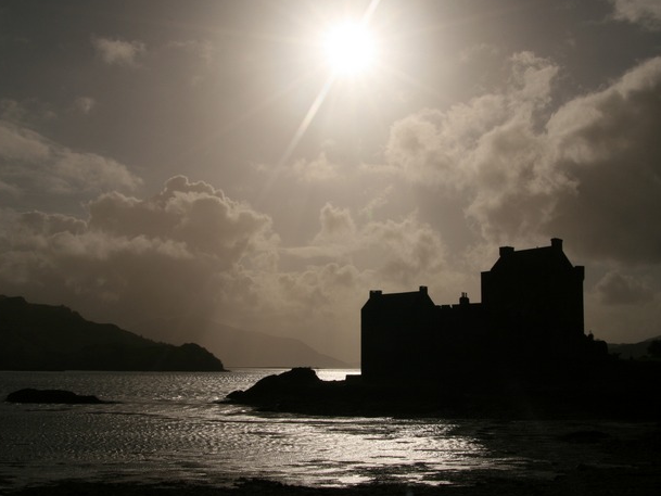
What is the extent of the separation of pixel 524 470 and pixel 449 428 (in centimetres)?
2221

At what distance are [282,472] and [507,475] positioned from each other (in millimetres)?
8883

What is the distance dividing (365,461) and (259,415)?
38.7 metres

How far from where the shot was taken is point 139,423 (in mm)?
60056

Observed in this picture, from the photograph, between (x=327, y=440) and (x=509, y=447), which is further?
(x=327, y=440)

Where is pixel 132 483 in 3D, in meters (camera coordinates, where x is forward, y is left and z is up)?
(26.50, 6.89, -8.24)

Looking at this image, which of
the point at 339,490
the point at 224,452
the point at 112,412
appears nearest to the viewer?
the point at 339,490

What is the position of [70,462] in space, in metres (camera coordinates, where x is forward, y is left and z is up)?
(34.12, 11.65, -9.64)

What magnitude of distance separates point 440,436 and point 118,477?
819 inches

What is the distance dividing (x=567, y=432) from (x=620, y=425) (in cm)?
594

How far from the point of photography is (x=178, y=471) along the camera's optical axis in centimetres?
3035

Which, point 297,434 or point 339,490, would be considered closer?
point 339,490

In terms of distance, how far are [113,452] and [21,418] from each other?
30.6 meters

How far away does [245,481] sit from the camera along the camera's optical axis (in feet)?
87.1

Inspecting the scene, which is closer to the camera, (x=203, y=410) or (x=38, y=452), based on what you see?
(x=38, y=452)

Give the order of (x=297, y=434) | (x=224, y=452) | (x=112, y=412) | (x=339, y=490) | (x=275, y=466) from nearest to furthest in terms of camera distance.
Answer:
1. (x=339, y=490)
2. (x=275, y=466)
3. (x=224, y=452)
4. (x=297, y=434)
5. (x=112, y=412)

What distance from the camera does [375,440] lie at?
4247 cm

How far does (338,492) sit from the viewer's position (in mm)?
23654

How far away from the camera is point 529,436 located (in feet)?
135

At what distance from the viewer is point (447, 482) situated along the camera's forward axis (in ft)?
81.9

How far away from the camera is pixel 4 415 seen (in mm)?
69445

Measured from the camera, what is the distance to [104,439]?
46.8 metres

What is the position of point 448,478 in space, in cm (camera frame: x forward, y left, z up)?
(2604, -416, -808)
